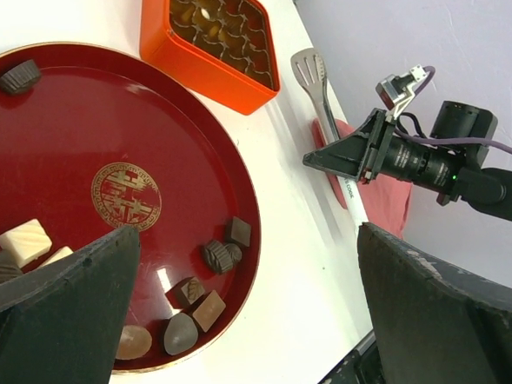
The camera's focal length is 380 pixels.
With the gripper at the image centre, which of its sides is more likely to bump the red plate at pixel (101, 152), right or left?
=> left
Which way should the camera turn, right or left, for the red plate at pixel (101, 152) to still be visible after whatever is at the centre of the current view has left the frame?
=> left
